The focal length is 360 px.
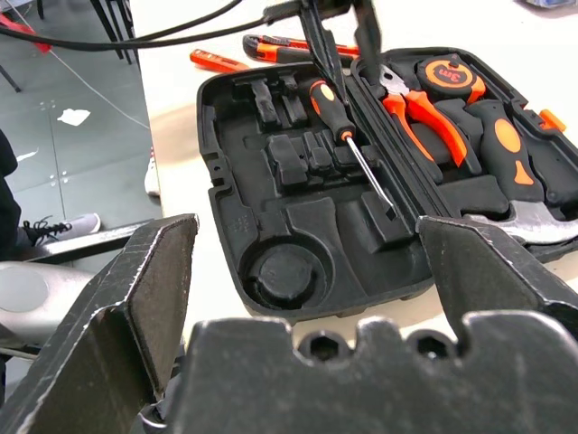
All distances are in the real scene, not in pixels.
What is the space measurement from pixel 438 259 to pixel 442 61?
33.6 centimetres

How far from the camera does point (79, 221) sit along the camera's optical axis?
1128mm

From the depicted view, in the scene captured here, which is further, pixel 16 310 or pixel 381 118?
pixel 16 310

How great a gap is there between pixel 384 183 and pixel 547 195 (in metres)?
0.122

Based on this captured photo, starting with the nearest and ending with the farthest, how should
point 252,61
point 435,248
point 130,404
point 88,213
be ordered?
point 130,404, point 435,248, point 252,61, point 88,213

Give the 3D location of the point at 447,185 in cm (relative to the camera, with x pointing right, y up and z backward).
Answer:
(12.1, 2.2, -26.6)

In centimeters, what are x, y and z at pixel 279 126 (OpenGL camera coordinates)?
(-0.5, 7.9, -31.9)

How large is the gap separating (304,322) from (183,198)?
0.449ft

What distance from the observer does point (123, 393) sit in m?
0.062

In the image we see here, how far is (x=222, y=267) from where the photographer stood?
24.5 centimetres

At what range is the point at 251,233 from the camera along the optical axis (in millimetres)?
237

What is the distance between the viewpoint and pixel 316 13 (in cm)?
28.3

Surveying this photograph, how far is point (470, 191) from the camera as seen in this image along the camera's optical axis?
0.862 ft

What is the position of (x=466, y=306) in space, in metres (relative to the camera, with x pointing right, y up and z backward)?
(0.039, -0.020, -0.077)

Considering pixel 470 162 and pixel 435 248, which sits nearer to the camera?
pixel 435 248

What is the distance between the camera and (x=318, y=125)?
1.065 feet

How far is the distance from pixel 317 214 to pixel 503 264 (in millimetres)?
182

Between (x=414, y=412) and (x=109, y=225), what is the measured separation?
4.093ft

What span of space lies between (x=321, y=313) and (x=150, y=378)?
0.488 ft

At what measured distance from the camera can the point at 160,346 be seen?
68 mm

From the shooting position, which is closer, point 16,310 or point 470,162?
point 470,162

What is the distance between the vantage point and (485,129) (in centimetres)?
30.1

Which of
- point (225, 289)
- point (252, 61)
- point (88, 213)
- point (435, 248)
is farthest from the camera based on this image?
point (88, 213)
